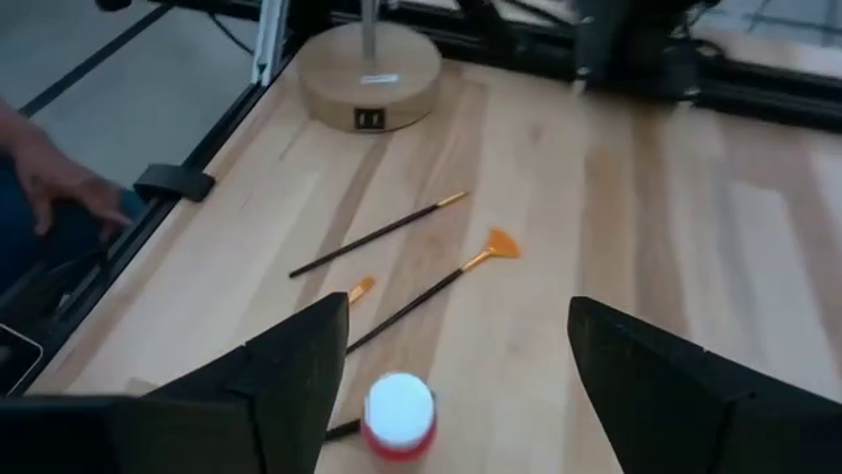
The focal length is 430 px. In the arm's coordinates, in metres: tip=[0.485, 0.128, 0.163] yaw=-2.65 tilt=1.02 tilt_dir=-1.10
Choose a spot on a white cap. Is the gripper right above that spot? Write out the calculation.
White cap: pixel (399, 416)
Spot straight below the gripper: (440, 402)
Offset right in the picture ≈ -0.016 m
Offset up in the picture ≈ -0.005 m
Picture right, in the arm's axes = (cos(yaw), sin(yaw)) = (cos(-2.65), sin(-2.65)) = (-0.882, -0.472)
Picture up, in the arm's axes = (-sin(yaw), cos(yaw)) = (0.472, -0.882)
Move = offset right × picture right + offset up × picture up = -0.016 × (-0.882, -0.472) + (-0.005) × (0.472, -0.882) = (0.012, 0.012) m
Goal = tip + move = (0.485, 0.128) + (0.012, 0.012) = (0.497, 0.140) m
Distance to move = √(0.012² + 0.012²) = 0.017 m
Lined up (within 0.02 m)? 0.017 < 0.02, so yes
